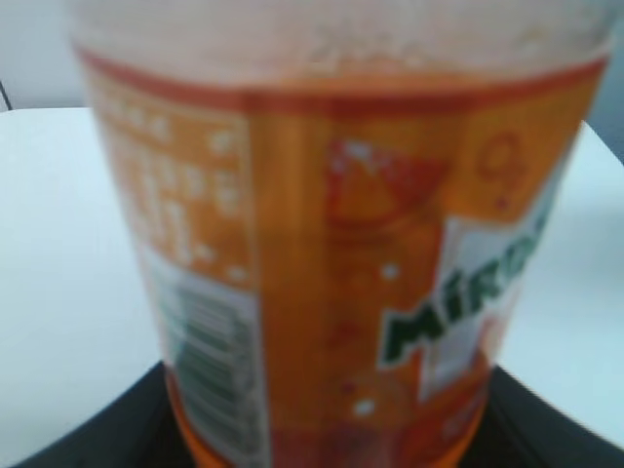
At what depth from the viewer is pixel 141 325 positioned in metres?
0.26

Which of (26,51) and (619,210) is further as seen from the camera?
(26,51)

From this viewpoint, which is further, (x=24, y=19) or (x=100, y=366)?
(x=24, y=19)

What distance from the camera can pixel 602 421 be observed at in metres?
0.19

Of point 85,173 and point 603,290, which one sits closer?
point 603,290

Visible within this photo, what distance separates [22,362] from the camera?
24.0 cm

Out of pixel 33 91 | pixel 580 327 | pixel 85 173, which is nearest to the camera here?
pixel 580 327

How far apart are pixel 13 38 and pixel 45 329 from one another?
417mm

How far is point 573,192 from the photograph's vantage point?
326mm

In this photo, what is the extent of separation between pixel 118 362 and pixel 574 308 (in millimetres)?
227

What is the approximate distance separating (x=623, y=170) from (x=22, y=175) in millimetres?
469

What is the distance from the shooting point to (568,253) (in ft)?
0.91

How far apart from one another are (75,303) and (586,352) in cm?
26.4

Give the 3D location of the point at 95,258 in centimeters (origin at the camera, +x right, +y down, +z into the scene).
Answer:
(-13.8, 2.6, 30.7)

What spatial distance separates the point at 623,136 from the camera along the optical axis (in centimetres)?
51.7

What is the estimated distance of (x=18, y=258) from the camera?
312 mm

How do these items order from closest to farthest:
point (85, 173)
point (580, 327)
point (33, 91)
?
point (580, 327) → point (85, 173) → point (33, 91)

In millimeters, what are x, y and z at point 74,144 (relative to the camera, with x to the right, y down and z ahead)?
(-223, -69, 454)

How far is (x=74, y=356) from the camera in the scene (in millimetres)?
241

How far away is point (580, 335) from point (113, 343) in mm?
228

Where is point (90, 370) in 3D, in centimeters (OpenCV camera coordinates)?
(-10.7, 7.3, 23.3)

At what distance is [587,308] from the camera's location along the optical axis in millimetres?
241

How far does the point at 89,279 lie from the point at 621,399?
0.28 metres
